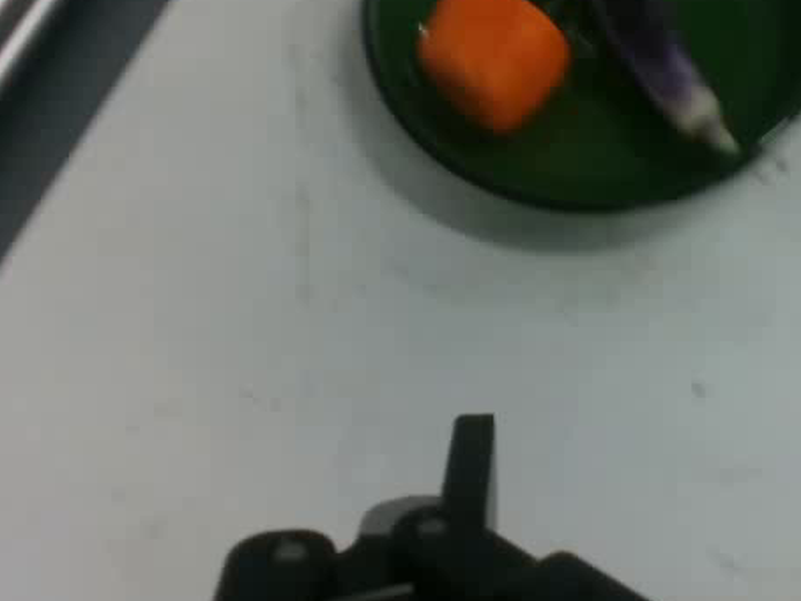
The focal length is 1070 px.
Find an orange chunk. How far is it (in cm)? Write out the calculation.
Location: (492, 53)
Edge pixels: (436, 4), (545, 100)
Apparent size = √((545 - 436)² + (100 - 4)²) = 145 px
Actual size ≈ 6.5 cm
Distance from the camera = focal length · actual size / apparent size = 1070 · 6.5 / 145 = 48.0 cm
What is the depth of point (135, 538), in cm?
44.4
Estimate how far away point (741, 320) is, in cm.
46.8
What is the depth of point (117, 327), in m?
0.482
